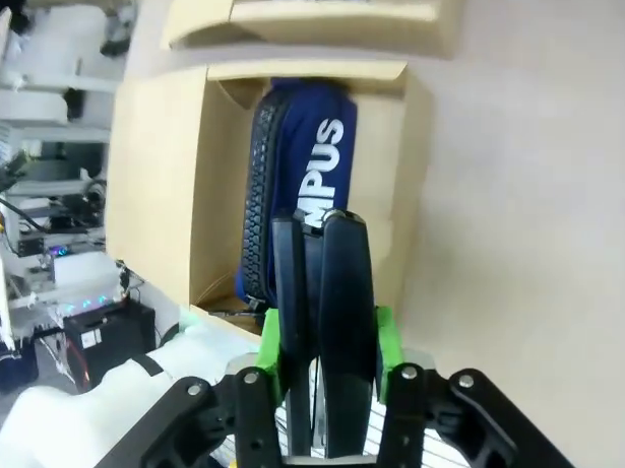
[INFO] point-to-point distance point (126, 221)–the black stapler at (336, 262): 37.7 centimetres.
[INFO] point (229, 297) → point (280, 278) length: 25.4 centimetres.
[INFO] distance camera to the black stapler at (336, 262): 12.5 centimetres.
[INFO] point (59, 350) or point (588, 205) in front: Point (588, 205).
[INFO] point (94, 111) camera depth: 216.5 centimetres.
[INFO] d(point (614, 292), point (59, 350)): 403.2 centimetres.
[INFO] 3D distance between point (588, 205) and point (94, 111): 275.2 centimetres.
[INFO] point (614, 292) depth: 23.1 centimetres.
